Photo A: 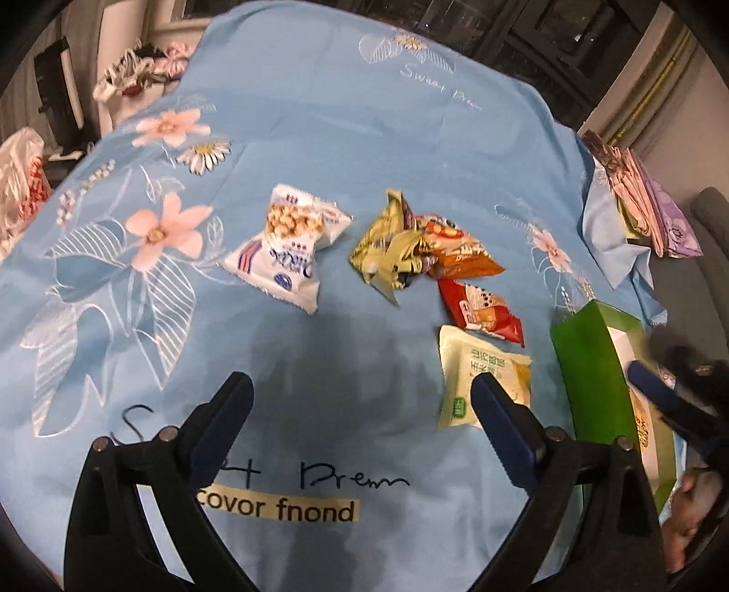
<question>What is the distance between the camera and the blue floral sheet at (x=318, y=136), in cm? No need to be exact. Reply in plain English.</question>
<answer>Around 32cm.</answer>
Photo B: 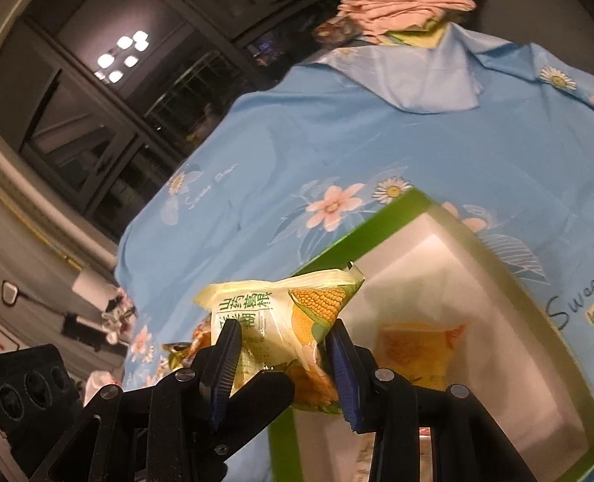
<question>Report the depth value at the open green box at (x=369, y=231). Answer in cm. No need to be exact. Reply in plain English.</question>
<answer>Depth: 25cm.</answer>
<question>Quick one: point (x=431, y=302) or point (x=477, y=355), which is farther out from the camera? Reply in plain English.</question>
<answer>Point (x=431, y=302) is deeper.</answer>
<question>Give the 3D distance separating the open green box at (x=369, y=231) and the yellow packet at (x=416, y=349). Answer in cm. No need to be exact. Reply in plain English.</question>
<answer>Around 13cm.</answer>
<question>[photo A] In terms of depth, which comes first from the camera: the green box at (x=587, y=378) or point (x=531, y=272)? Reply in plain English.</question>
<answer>It's the green box at (x=587, y=378).</answer>
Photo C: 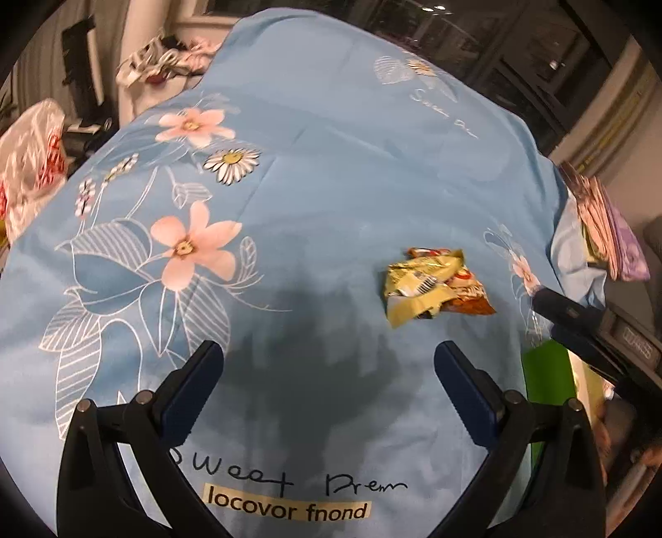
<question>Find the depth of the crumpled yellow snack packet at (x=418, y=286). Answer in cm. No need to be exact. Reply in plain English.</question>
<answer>The depth is 19cm.</answer>
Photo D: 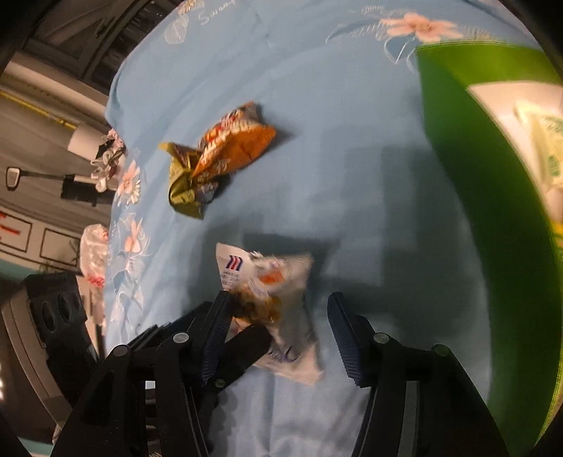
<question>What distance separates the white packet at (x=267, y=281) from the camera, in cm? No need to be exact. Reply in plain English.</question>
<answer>That's 12cm.</answer>
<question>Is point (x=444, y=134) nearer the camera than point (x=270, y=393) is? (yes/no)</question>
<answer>Yes</answer>
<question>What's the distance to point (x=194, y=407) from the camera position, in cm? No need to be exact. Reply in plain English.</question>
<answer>Around 5cm.</answer>
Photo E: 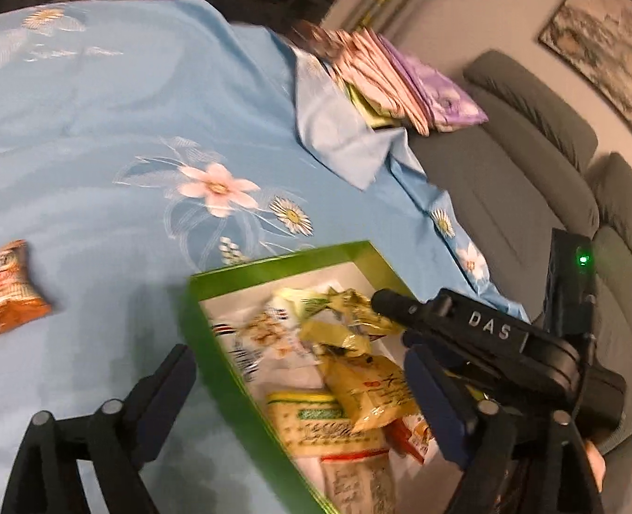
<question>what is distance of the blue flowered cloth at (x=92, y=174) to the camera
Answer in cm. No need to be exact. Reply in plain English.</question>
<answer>26cm.</answer>
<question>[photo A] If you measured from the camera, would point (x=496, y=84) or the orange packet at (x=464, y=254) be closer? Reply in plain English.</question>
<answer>Going with the orange packet at (x=464, y=254).</answer>
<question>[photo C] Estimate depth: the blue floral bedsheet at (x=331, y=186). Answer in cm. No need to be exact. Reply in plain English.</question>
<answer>28cm, roughly.</answer>
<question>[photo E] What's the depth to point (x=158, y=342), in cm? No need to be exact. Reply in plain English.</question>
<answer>20cm.</answer>
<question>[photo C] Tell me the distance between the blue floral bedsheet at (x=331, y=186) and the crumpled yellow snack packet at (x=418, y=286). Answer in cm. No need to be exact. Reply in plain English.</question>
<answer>They're about 16cm apart.</answer>
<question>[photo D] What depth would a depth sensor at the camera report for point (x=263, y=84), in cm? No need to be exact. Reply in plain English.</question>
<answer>It's 22cm away.</answer>
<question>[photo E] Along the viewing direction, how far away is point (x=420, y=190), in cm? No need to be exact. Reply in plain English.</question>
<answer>65cm or so.</answer>
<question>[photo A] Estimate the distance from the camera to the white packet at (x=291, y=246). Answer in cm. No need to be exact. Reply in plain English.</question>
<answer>Its depth is about 18cm.</answer>
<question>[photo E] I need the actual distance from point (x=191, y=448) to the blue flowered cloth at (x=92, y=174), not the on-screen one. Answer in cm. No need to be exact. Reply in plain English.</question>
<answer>roughly 31cm</answer>
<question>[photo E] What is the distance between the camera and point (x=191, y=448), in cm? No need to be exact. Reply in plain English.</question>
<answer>Roughly 16cm from the viewpoint.</answer>
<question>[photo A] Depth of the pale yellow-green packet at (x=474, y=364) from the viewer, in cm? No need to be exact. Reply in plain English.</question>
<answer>That's 19cm.</answer>
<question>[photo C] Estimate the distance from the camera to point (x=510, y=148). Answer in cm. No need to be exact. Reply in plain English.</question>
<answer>It's 45cm away.</answer>
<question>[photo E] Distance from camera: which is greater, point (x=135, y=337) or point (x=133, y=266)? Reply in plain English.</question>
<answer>My answer is point (x=133, y=266).</answer>
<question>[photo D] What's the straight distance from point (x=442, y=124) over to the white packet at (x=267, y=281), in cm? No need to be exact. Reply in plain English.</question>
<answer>Estimated: 13cm.</answer>
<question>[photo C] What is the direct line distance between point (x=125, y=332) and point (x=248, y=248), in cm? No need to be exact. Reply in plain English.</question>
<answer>Somewhere around 12cm.</answer>
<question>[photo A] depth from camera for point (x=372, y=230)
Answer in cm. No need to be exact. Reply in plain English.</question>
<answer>Looks like 21cm.</answer>
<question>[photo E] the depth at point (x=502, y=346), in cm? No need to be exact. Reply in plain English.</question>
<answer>Estimated at 11cm.</answer>
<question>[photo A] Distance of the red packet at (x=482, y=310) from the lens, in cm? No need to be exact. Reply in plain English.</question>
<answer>It's about 23cm away.</answer>
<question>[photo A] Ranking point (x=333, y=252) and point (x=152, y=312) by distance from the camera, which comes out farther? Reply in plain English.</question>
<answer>point (x=333, y=252)</answer>
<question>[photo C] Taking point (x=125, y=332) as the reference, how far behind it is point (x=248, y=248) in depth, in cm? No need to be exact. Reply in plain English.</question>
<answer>Around 8cm deeper.</answer>
